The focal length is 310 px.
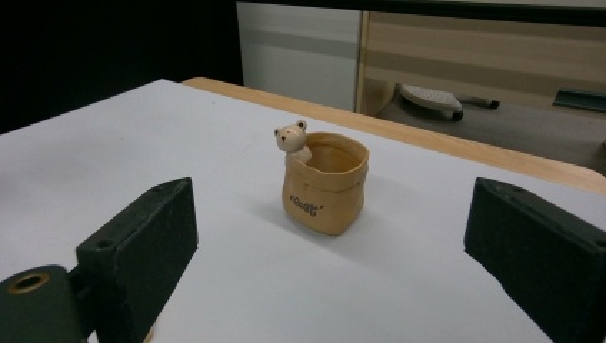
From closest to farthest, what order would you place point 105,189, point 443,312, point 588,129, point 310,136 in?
point 443,312
point 310,136
point 105,189
point 588,129

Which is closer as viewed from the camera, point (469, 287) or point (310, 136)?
point (469, 287)

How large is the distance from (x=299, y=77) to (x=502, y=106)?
4.316 feet

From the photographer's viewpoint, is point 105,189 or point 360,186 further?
point 105,189

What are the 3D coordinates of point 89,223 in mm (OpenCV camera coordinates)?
(-225, 56, 326)

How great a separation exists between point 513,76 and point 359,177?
1283 millimetres

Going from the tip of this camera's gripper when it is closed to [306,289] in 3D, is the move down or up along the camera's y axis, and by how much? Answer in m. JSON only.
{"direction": "down", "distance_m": 0.092}

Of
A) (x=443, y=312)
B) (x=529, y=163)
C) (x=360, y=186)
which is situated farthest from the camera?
(x=529, y=163)

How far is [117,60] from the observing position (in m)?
1.20

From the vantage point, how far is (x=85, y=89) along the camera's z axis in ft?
3.69

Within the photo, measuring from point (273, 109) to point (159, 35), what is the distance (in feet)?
3.44

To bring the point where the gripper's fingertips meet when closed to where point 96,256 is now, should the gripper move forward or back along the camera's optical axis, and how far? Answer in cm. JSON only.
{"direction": "back", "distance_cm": 5.5}

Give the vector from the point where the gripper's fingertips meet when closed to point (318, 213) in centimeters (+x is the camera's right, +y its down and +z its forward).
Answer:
(0.6, 3.3, 17.7)

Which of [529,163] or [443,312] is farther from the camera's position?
[529,163]

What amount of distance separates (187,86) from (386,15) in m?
1.02

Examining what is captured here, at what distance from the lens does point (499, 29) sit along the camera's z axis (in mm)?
1161

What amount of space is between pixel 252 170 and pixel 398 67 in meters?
1.26

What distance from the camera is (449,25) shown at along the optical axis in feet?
4.08

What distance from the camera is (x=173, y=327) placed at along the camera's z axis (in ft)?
0.76

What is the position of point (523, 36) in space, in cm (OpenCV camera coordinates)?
(81.3, -49.5, 113.2)

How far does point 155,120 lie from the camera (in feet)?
1.73

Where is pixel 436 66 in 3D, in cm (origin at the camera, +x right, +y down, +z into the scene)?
(59.0, -46.0, 136.0)

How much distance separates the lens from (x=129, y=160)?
426 millimetres

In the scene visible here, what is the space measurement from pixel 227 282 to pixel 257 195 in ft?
0.38

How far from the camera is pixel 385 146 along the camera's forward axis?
44.3cm

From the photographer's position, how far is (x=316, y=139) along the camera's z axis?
1.033 ft

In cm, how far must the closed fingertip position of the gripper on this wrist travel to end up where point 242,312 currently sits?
17.5
